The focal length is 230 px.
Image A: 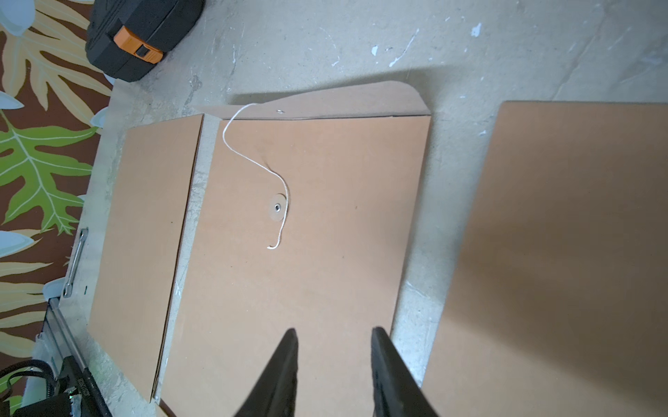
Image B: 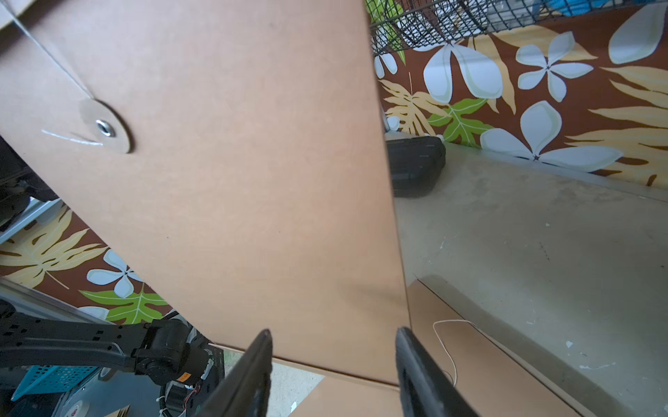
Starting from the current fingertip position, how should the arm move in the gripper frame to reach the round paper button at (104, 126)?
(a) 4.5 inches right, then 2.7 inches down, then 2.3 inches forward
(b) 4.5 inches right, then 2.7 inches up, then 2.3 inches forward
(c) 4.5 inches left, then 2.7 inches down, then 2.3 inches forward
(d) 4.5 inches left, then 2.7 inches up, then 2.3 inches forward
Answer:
d
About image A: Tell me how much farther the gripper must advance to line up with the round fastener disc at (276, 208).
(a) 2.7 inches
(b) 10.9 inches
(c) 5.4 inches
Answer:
c
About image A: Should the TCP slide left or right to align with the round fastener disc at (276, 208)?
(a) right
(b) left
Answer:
b
